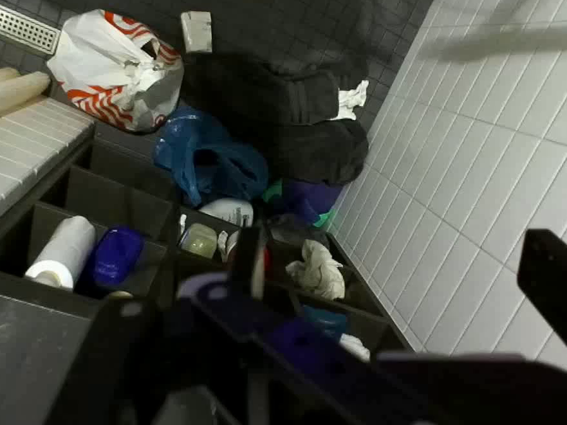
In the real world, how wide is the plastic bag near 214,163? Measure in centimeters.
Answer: Probably around 33cm.
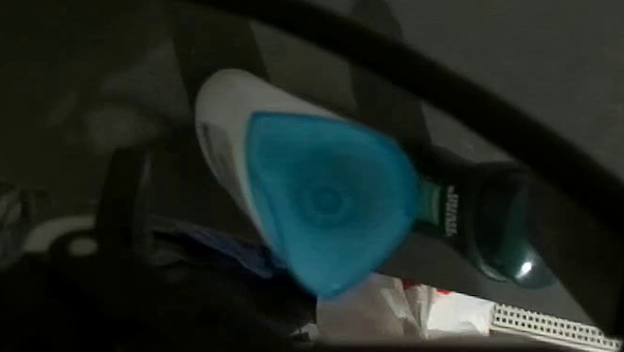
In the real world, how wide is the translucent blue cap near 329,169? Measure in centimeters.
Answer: Probably around 4cm.
